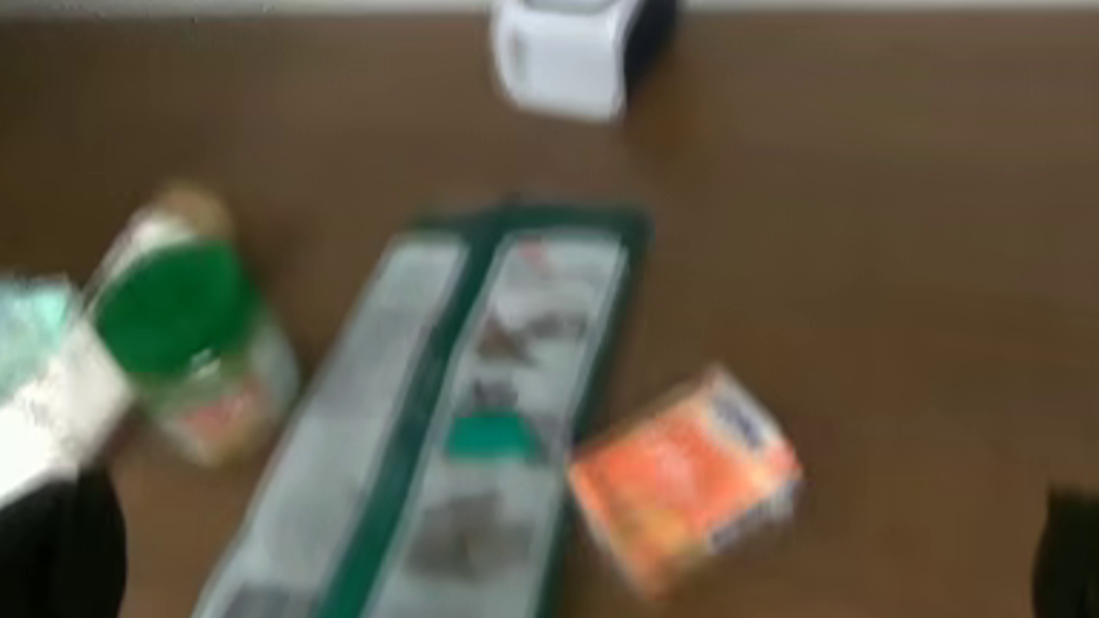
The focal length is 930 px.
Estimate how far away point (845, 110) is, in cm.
53.3
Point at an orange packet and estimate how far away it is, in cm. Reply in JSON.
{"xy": [688, 476], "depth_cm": 33.5}
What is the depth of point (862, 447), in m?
0.362
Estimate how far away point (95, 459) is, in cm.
44.4
